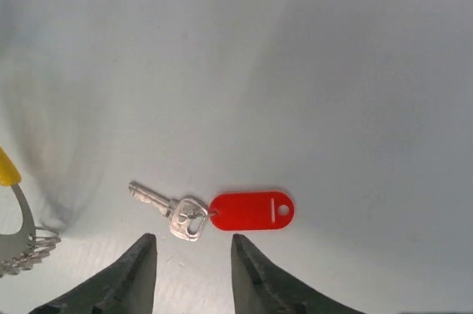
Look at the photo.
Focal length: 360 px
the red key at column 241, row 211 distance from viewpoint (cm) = 20.7
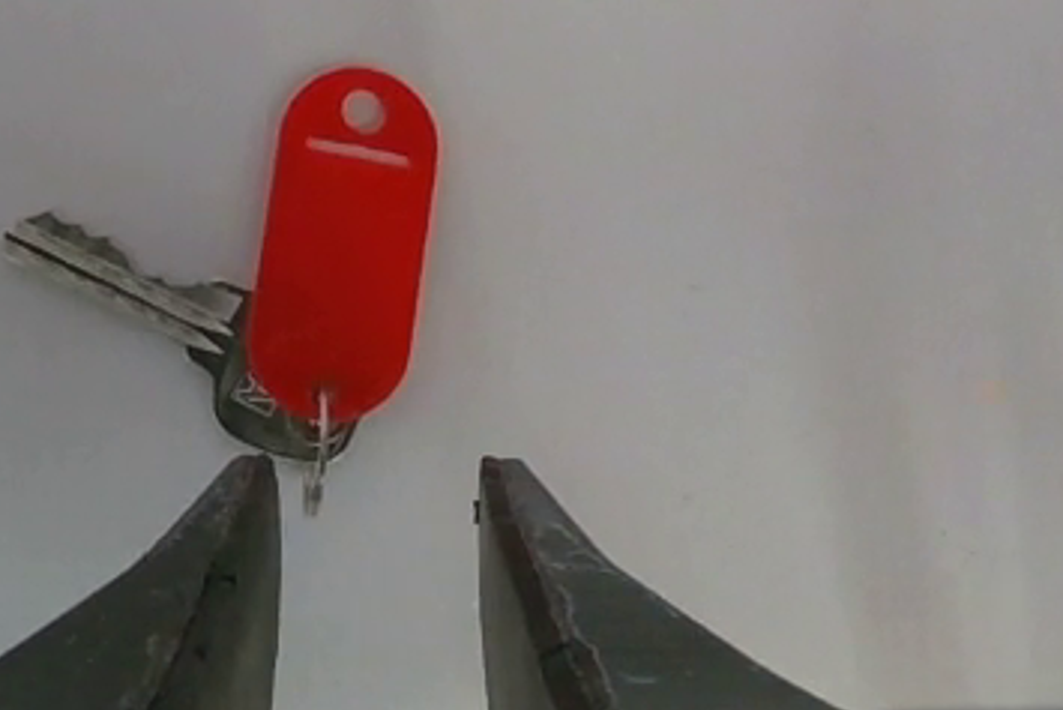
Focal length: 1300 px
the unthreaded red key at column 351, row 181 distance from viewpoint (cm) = 17.4
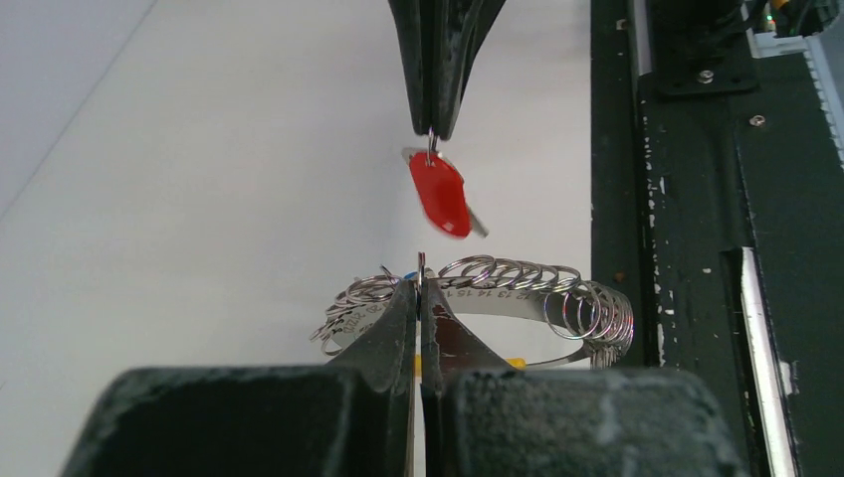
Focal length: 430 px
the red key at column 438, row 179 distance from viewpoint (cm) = 16.4
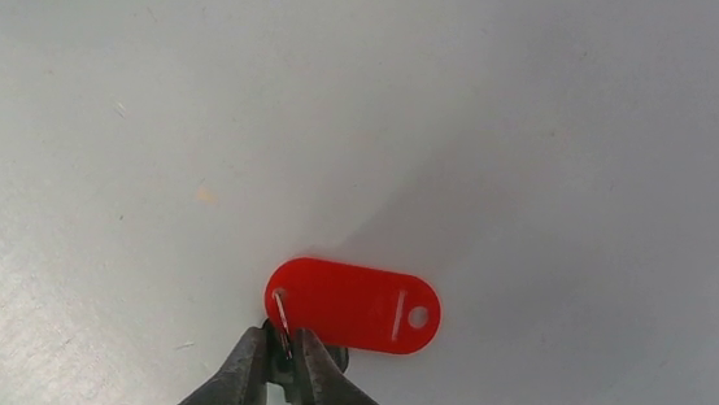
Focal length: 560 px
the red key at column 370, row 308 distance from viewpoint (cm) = 14.8
